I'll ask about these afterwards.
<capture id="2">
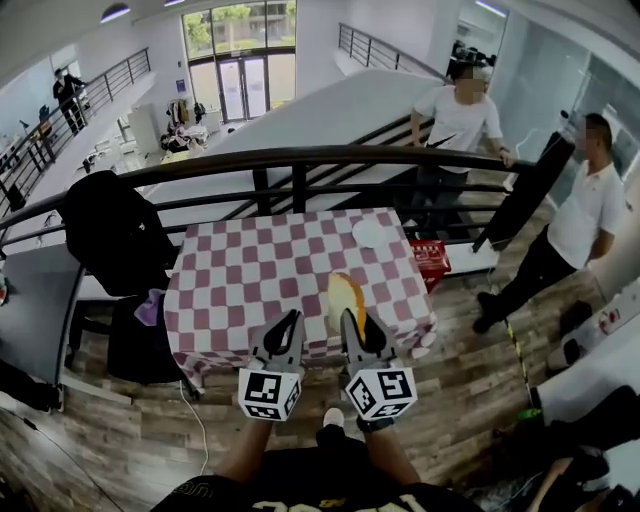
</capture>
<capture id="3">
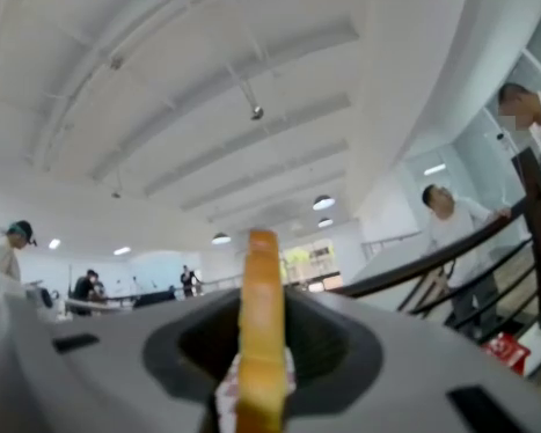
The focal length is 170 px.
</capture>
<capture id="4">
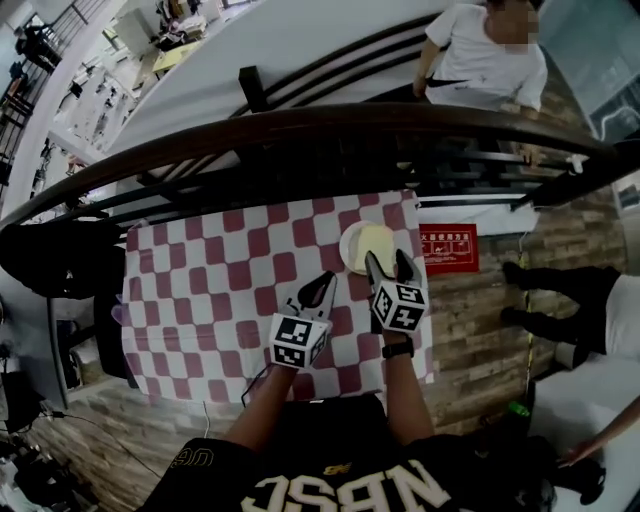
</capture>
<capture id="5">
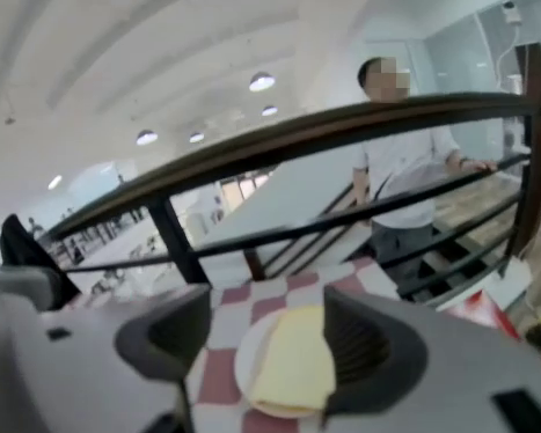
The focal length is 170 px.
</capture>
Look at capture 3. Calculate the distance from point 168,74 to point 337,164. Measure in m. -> Around 4.96 metres, point to point.
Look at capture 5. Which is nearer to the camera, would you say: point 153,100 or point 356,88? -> The closer one is point 356,88.
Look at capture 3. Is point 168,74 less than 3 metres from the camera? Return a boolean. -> true
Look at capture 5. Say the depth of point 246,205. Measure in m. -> Roughly 2.12 metres.
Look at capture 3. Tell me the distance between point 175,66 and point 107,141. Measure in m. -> Estimated: 2.00 metres.
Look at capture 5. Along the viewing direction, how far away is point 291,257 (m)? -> Depth: 2.14 metres.
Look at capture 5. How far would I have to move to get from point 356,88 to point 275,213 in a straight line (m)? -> Approximately 2.27 metres.
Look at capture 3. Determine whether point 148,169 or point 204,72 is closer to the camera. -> Closer: point 204,72
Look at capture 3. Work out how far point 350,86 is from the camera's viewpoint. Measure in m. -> Depth: 2.65 metres.
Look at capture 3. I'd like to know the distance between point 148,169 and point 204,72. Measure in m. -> Around 2.79 metres, point to point.
